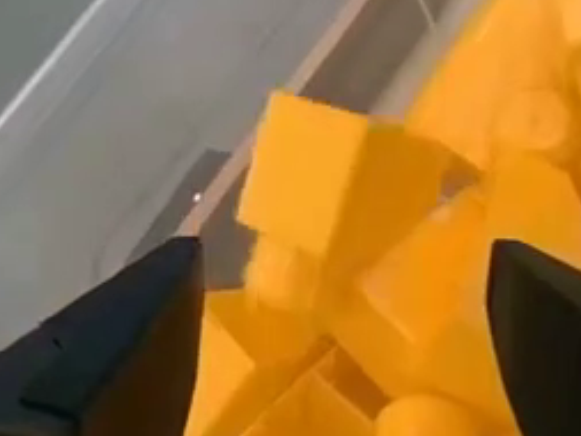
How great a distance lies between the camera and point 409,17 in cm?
28.5

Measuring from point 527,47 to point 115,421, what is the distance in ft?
0.635

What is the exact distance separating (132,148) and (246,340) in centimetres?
6.7

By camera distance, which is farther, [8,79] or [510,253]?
[8,79]

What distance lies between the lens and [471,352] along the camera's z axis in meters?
0.190

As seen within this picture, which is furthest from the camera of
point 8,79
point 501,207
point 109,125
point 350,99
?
point 8,79

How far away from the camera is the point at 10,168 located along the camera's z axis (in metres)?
0.152

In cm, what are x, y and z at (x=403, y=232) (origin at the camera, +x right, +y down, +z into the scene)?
(3.1, 0.4, 21.0)

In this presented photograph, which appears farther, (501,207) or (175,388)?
(501,207)

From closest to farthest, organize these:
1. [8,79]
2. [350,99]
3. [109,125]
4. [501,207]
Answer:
[109,125] < [501,207] < [350,99] < [8,79]

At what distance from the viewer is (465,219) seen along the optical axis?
206 mm

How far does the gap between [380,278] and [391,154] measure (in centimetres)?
3.4

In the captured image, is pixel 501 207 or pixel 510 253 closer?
pixel 510 253

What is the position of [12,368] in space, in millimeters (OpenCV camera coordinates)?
(-26, 14, 69)

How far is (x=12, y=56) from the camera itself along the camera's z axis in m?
1.433

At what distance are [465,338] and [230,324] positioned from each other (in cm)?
6.6

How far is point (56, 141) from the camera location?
0.158m

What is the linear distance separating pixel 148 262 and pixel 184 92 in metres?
0.098

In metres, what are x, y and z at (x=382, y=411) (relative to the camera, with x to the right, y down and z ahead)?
(0.024, 0.052, 0.206)

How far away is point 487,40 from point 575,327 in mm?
174

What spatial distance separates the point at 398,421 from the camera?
19.7 cm

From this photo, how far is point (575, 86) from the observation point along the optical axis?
20.1 centimetres

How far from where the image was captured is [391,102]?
28.8cm
